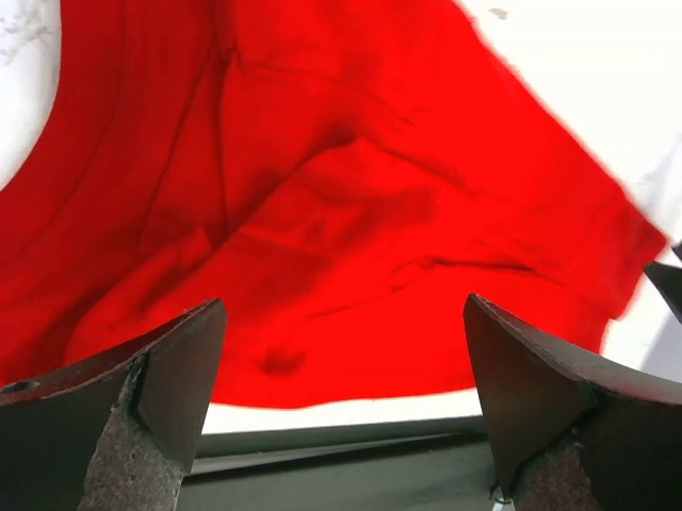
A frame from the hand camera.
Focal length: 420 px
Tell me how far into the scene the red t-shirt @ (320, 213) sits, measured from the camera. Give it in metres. About 0.230 m from the camera.
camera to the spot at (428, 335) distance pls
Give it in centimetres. Depth: 32.2 cm.
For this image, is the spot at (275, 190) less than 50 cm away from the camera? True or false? true
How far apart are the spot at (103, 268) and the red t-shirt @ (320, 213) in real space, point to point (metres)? About 0.108 m.
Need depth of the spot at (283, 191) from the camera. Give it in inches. 8.4 in from the camera.
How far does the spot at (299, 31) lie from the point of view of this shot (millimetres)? Approximately 192 mm.
